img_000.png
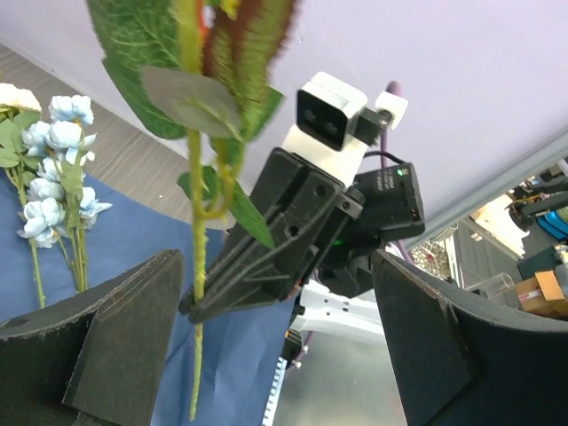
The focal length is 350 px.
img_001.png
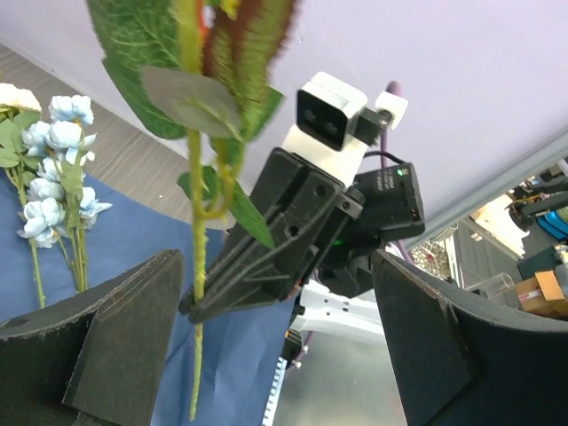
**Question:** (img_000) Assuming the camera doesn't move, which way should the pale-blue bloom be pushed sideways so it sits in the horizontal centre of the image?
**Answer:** Right

